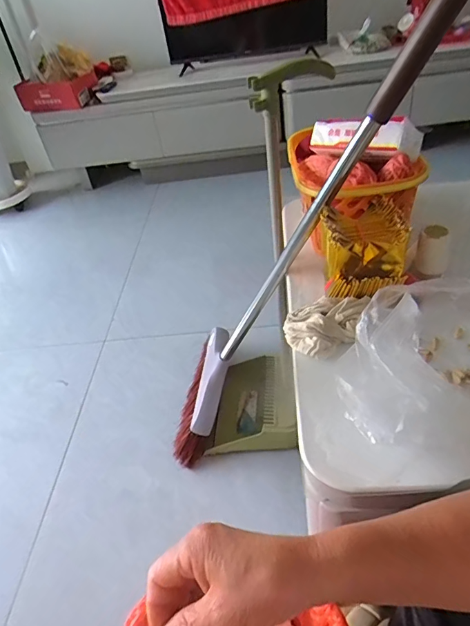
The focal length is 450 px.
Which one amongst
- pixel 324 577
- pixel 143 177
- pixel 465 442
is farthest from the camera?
pixel 143 177

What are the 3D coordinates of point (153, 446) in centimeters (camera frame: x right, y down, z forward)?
(-19.4, 32.1, 107.2)

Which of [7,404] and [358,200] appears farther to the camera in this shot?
[7,404]

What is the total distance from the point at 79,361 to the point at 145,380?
0.248 meters

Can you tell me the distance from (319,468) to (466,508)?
0.639 feet

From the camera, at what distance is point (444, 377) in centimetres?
55.7

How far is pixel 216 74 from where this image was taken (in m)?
2.303

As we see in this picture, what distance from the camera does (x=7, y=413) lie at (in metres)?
1.241

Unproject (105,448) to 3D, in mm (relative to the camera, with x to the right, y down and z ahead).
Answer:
(-315, 330, 1093)

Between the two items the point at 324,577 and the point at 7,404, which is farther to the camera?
the point at 7,404

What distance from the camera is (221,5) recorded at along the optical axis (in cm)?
229.1

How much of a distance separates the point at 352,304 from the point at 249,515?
0.543 metres

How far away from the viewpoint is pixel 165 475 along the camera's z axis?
101.1 centimetres

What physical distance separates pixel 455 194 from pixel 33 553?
3.904ft

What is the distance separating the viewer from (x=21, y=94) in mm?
2257

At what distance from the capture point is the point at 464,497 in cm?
32.9

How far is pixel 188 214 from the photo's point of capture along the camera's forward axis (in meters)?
1.960

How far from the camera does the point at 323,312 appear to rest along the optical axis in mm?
646

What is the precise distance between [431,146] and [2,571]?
2.687 m

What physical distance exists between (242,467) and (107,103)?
6.489 ft

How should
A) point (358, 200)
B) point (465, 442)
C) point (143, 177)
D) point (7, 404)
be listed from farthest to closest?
point (143, 177) > point (7, 404) > point (358, 200) > point (465, 442)

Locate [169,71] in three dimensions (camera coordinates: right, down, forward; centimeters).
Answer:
(-33.9, -125.3, 238.5)

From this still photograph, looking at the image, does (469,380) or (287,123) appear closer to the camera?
(469,380)
